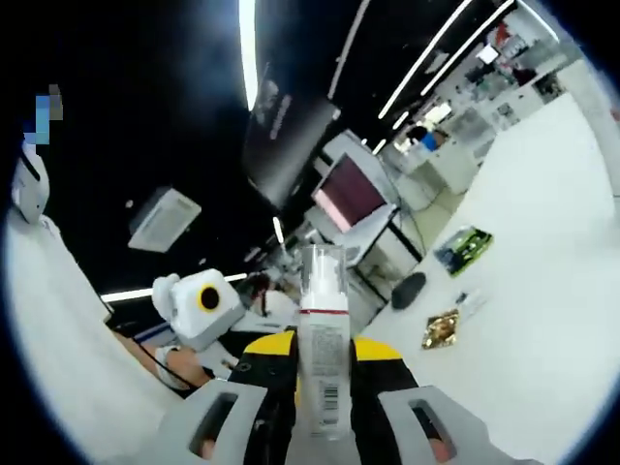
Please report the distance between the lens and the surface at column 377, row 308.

1.77 m.

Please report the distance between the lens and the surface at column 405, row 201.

3.56 m.

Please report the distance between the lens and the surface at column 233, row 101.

1.74 m.

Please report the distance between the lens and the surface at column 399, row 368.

0.07 m.

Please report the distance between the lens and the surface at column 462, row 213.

0.48 m.

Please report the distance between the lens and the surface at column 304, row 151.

0.64 m.

